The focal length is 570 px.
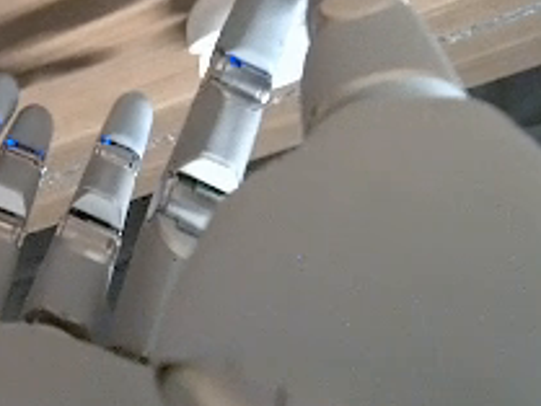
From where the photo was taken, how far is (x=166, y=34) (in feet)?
0.630

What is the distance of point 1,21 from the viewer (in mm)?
137

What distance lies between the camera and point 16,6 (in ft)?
0.436

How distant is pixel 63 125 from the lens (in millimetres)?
244

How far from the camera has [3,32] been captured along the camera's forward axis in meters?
0.143

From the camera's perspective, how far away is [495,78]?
0.566 meters

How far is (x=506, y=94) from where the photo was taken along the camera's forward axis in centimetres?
57.0
